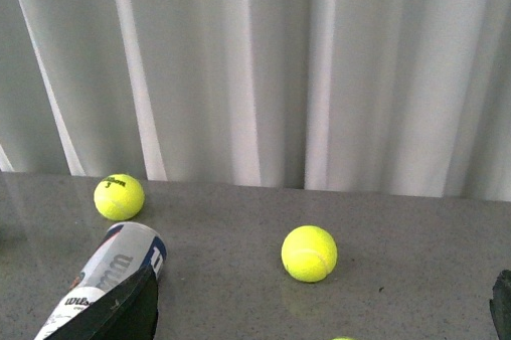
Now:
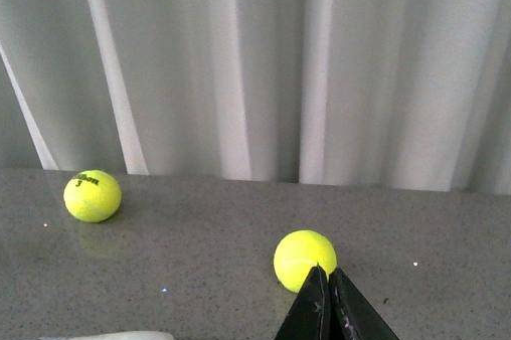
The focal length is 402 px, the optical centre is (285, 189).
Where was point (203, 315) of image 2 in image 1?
[219, 299]
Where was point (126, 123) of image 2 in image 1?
[148, 133]
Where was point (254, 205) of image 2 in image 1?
[264, 208]
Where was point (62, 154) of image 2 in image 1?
[89, 161]
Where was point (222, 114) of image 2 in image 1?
[236, 125]
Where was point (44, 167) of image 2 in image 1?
[73, 173]
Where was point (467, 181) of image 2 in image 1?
[460, 188]
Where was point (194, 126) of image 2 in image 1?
[210, 136]
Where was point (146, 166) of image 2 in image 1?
[165, 173]
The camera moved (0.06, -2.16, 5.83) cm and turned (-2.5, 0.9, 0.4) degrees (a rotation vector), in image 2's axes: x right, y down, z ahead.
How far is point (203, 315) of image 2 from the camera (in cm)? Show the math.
Match in image 1: (219, 299)
Lens distortion: small
Corrected for the turn = (219, 299) rotated by (2.5, -0.9, -0.4) degrees = (214, 281)
Disparity in y = 281 − 315 = -34 px
Pixels from centre = 281 − 189 = 92 px
Depth = (focal length × move down − pixels from centre × move ahead) ÷ disparity = (402 × (-2.16) − 92 × 5.83) ÷ (-34) = (-868.32 − 536.36) ÷ (-34) = -1404.68 ÷ (-34) = 41.3 cm
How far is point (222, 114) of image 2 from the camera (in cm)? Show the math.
Match in image 1: (236, 125)
Lens distortion: small
Corrected for the turn = (236, 125) rotated by (2.5, -0.9, -0.4) degrees = (229, 107)
Disparity in x = 229 − 222 = 7 px, too small to triangulate
Estimated depth ≈ 59.4 cm
